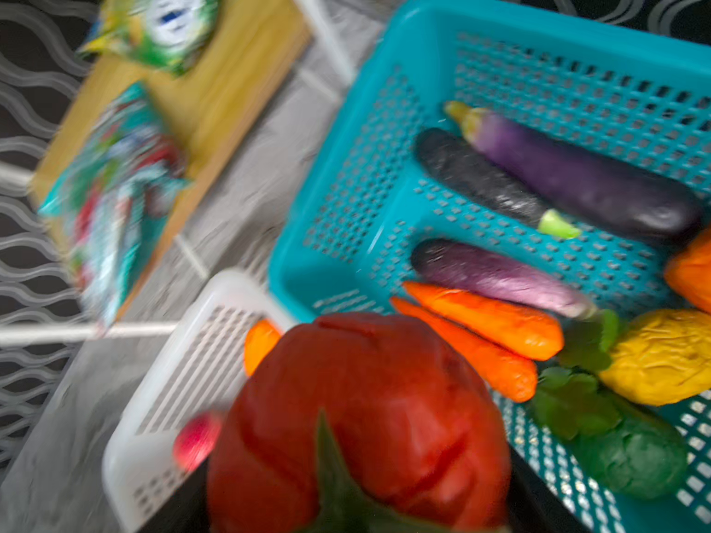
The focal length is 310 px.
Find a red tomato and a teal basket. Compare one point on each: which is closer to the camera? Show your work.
Red tomato: pixel (360, 420), depth: about 6.2 cm
Teal basket: pixel (556, 57), depth: about 21.3 cm
Depths: 6.2 < 21.3
Closer to the camera: red tomato
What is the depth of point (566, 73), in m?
0.216
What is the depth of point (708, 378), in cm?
19.6
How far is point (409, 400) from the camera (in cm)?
6.3
